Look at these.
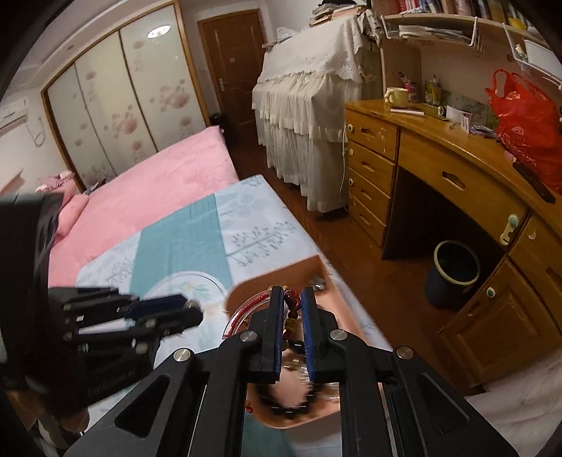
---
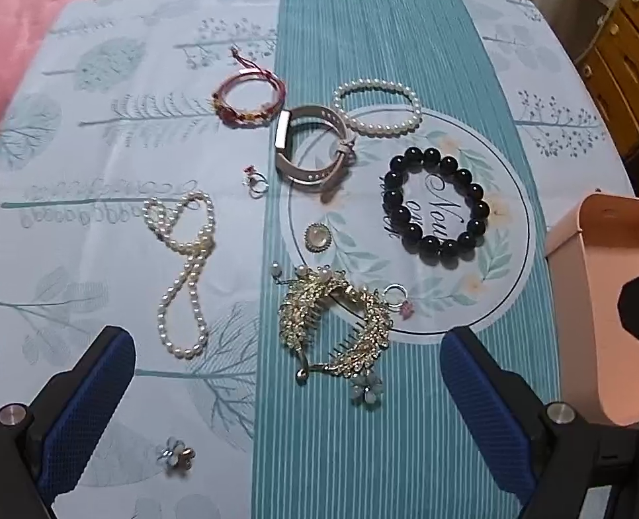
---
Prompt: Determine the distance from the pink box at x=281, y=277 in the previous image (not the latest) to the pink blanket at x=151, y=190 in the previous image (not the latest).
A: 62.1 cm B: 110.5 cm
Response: B

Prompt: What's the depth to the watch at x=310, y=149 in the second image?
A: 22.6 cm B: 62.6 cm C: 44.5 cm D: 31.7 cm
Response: D

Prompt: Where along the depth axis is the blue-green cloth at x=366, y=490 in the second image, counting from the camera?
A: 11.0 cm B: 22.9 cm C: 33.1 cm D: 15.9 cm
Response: B

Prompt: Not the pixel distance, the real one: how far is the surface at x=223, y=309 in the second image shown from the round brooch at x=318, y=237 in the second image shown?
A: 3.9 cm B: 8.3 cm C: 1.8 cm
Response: B

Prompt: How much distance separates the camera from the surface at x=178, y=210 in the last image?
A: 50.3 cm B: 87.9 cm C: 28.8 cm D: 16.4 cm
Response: C

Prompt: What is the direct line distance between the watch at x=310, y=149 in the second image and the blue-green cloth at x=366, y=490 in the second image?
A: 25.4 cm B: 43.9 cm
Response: A

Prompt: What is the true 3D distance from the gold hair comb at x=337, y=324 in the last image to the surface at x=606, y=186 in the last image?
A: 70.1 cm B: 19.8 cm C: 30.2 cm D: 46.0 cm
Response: C

